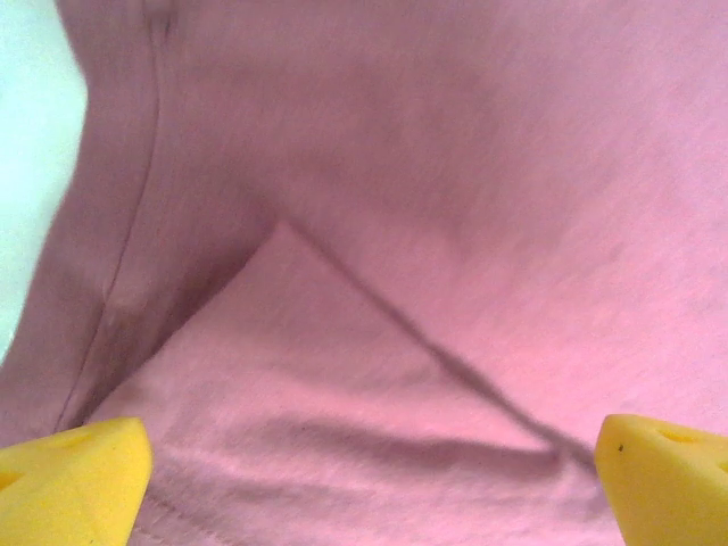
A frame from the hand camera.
The extra depth of the surface at (551, 263) over the surface at (321, 279) is two centimetres.
Of the surface at (479, 338) and the surface at (16, 156), the camera is closer to the surface at (16, 156).
The scene depth at the surface at (257, 319) is twelve centimetres.
The distance separating the surface at (257, 319) and the surface at (479, 338) is roughly seven centimetres.
The estimated depth of the surface at (653, 124) from the camera is fourteen centimetres.
The surface at (530, 355) lies at roughly fourteen centimetres from the camera.
The 3D distance between the surface at (321, 279) and the surface at (653, 124) comes to eleven centimetres.
